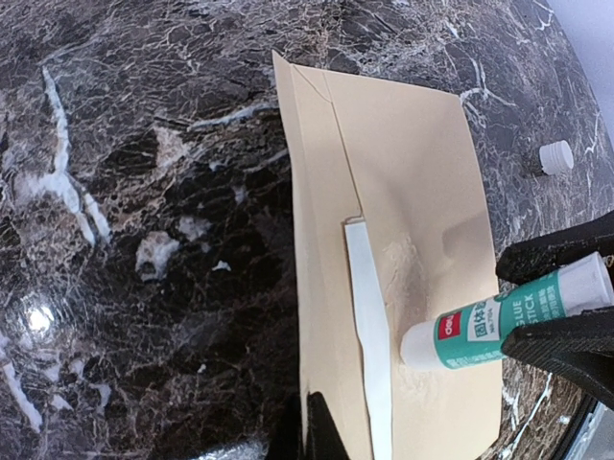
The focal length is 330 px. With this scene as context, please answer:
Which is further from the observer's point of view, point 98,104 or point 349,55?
point 349,55

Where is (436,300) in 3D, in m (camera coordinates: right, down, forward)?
(0.063, 0.032, 0.140)

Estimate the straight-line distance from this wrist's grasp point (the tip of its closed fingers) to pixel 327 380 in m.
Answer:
0.024

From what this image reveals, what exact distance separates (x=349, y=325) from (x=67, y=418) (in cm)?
10.9

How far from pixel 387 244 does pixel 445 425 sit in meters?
0.103

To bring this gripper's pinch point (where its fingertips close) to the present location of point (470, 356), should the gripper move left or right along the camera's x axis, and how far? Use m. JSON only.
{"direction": "right", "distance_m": 0.057}

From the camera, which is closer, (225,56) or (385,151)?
(225,56)

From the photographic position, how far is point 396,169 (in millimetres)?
138

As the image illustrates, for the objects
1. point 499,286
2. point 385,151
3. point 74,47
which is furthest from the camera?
point 499,286

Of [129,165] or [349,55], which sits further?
[349,55]

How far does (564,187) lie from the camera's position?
224mm

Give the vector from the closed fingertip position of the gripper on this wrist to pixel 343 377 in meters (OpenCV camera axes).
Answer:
(0.015, 0.002, 0.024)

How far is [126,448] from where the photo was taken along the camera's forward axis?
8.6 centimetres

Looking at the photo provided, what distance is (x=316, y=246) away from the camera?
119 millimetres

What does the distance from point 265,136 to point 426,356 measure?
0.104 meters

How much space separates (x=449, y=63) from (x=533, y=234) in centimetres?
12.8

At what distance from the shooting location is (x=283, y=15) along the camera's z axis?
0.415ft

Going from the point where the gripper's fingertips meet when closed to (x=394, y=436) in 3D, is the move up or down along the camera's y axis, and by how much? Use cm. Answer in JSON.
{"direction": "down", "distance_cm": 3.8}

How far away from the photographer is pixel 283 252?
11.6 cm

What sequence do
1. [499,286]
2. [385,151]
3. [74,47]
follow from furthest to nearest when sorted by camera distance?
[499,286], [385,151], [74,47]

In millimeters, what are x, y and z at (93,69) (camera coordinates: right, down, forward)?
(-74, -59, 94)

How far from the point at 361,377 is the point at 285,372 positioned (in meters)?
0.031

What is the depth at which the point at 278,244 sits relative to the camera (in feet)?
0.380

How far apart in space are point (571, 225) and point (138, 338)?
12.72 inches

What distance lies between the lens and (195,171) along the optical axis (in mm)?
106

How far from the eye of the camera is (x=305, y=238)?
0.118 m

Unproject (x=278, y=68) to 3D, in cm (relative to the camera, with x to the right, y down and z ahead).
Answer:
(-0.8, -6.6, 12.3)
